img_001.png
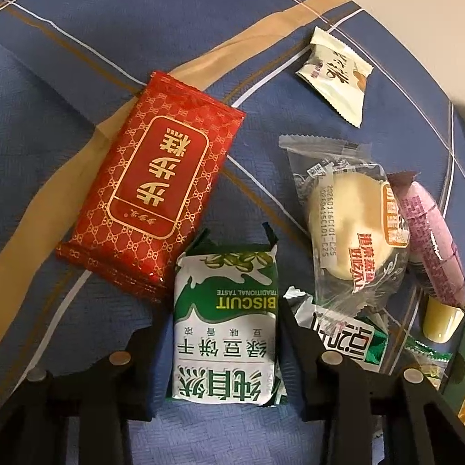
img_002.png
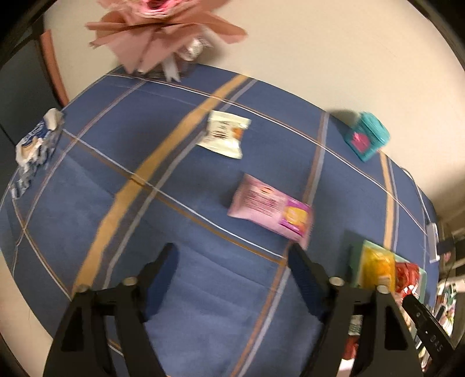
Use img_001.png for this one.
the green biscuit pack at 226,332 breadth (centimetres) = 4.0
